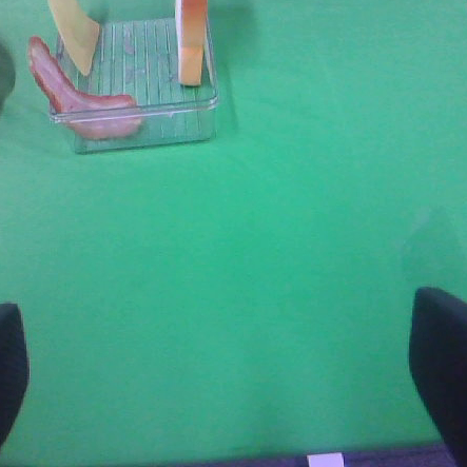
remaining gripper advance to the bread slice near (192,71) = 373 mm
